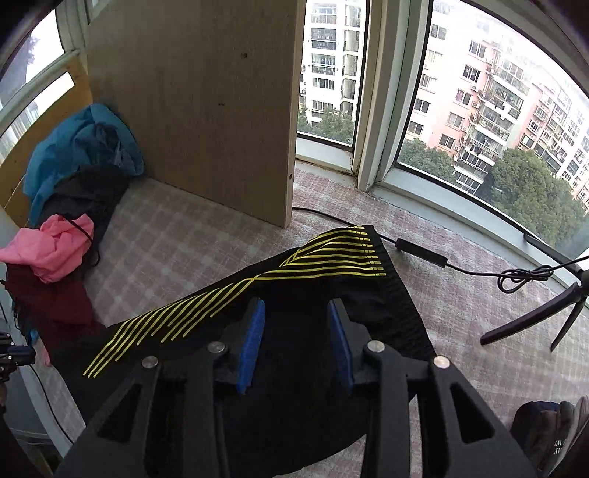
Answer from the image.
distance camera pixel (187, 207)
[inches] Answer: 12.8 in
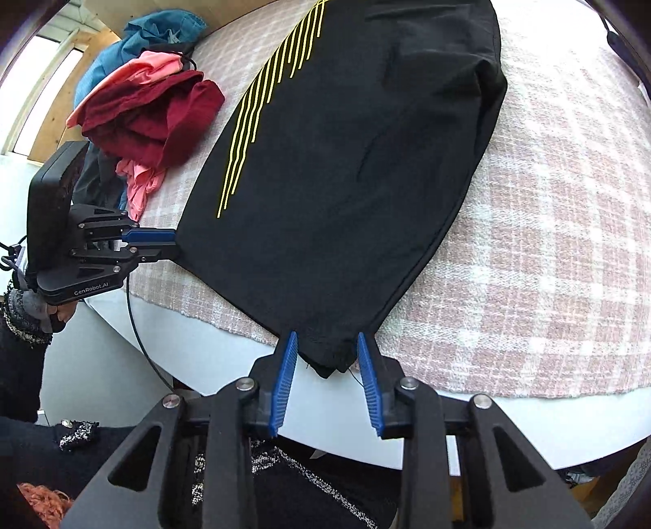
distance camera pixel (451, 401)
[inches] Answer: 2.7 in
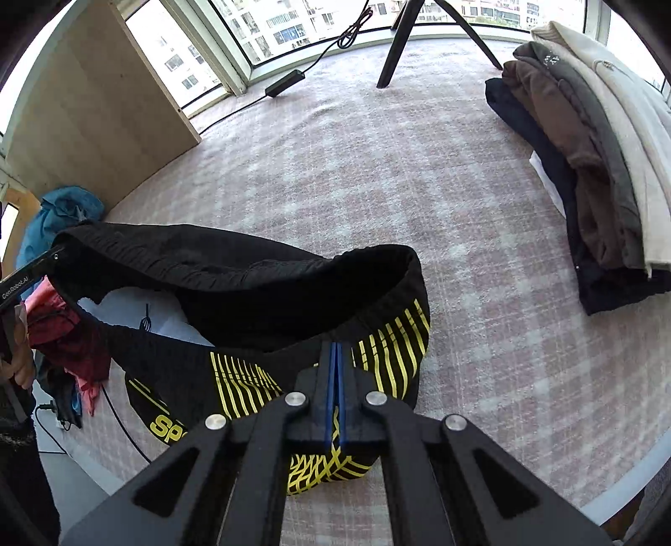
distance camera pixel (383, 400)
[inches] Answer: 2.9 in
